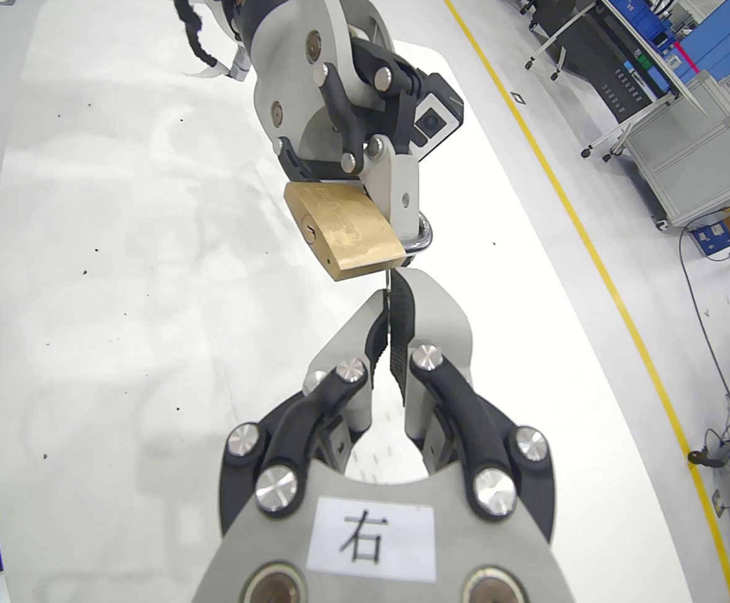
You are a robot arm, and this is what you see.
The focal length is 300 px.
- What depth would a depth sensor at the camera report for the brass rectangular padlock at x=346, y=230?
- It's about 5.0 inches away.
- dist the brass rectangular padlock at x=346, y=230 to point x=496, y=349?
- Roughly 10.9 inches.
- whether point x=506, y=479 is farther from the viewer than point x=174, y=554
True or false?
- False
